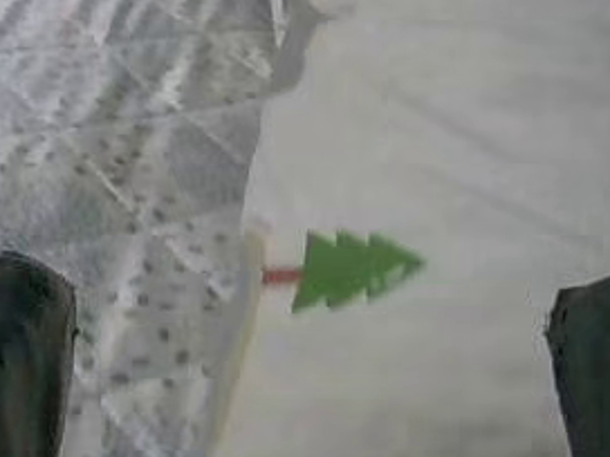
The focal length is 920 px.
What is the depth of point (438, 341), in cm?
28.9
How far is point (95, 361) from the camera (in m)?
0.419
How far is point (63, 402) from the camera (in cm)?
10.0
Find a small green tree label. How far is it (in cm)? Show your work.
Location: (355, 269)
Edge pixels: (262, 277), (423, 258)
Size in pixels = sqrt((423 - 262)^2 + (277 - 258)^2) = 162 px
Actual size ≈ 6.0 cm
Depth = focal length * actual size / size in pixels = 920 * 6.0 / 162 = 34.1 cm
